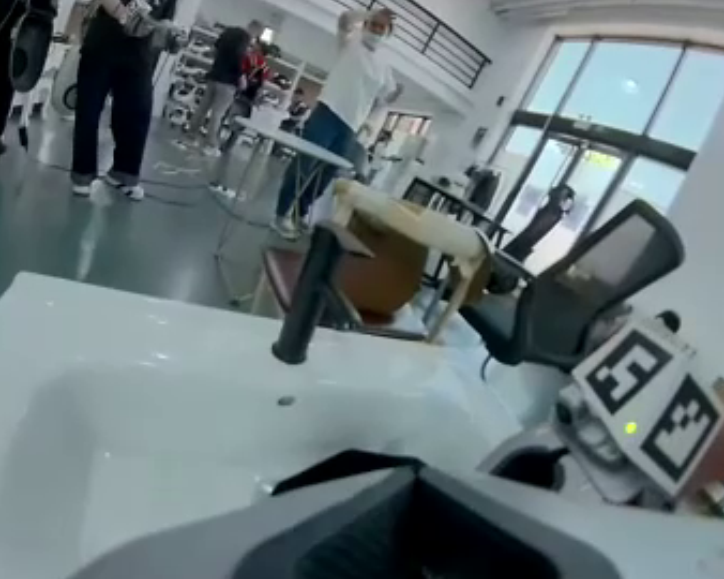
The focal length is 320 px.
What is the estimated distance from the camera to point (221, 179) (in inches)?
114.72

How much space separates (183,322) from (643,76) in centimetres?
600.3

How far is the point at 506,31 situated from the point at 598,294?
23.176ft

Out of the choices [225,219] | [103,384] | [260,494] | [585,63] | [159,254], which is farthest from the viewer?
[585,63]

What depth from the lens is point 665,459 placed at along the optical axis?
0.12 metres

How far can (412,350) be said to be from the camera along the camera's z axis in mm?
549

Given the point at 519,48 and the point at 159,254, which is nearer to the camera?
the point at 159,254

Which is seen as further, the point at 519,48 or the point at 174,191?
the point at 519,48

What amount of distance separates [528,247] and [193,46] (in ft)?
16.52

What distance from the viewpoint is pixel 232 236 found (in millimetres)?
2018

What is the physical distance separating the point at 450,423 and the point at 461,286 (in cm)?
31.5

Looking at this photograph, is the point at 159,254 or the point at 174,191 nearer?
the point at 159,254

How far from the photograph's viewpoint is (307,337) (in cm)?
39.5

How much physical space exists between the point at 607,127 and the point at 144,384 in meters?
5.64

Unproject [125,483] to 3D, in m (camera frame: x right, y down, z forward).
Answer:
(-0.262, 0.202, 0.280)

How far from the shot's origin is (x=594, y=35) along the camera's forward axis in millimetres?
3811

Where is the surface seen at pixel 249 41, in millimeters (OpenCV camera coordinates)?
(-1328, -2803, 3173)

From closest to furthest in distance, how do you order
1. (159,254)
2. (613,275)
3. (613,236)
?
(613,236) < (613,275) < (159,254)

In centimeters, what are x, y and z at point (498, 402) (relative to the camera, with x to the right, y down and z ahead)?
(23.9, 19.9, 51.9)

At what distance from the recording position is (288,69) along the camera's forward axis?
15.909 feet

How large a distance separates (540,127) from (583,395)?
19.566ft

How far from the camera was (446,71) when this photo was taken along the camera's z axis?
5.42 metres

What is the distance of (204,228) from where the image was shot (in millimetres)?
1941
